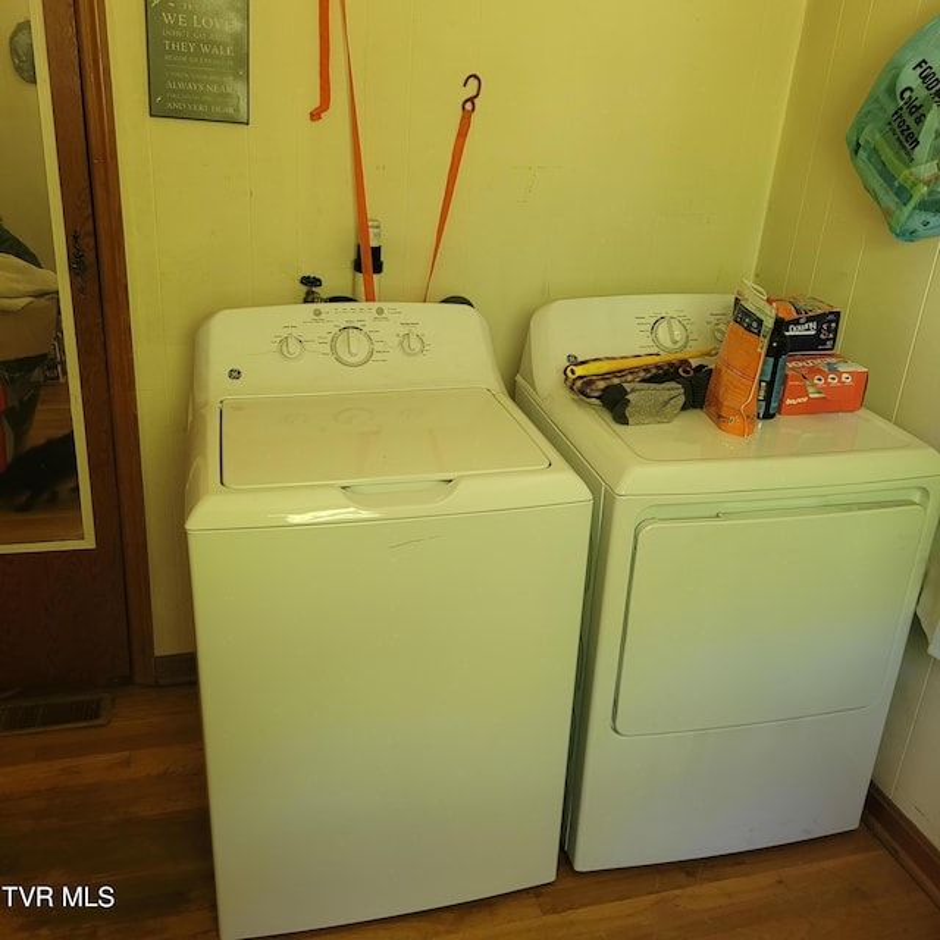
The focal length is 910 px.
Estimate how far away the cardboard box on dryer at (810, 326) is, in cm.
179.9
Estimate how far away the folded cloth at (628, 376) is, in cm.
181.7
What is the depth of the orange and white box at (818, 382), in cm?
178.6
